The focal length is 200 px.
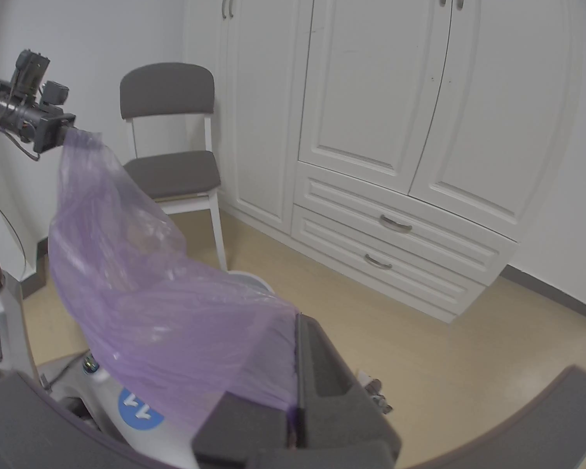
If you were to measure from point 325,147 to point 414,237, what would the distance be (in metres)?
0.417

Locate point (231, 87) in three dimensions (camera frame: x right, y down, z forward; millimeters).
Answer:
(-261, -616, 699)

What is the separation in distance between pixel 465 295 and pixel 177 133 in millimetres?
1679

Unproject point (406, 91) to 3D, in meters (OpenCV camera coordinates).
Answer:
(0.306, -0.372, 0.410)

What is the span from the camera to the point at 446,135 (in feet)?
1.352

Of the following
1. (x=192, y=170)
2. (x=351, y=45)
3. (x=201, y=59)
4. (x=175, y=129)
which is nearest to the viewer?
(x=351, y=45)

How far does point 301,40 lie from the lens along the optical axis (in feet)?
1.523

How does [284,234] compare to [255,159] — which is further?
[284,234]

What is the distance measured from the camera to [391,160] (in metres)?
0.535

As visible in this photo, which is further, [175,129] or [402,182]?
[175,129]

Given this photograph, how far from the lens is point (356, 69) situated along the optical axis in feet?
1.454

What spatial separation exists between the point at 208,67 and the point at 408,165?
0.945 meters

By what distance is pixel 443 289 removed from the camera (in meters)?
0.626

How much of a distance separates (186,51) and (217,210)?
0.932m

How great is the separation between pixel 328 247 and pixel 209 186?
0.533 metres

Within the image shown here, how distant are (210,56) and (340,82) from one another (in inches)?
25.75

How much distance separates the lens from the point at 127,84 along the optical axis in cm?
49.4

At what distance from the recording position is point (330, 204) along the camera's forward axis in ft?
2.393

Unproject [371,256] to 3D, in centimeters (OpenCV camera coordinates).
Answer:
(30.2, 8.9, 74.6)

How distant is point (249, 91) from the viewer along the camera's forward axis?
66.4 cm

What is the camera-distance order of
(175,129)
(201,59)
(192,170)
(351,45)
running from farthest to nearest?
1. (175,129)
2. (201,59)
3. (192,170)
4. (351,45)

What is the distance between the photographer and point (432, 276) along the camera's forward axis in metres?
0.632
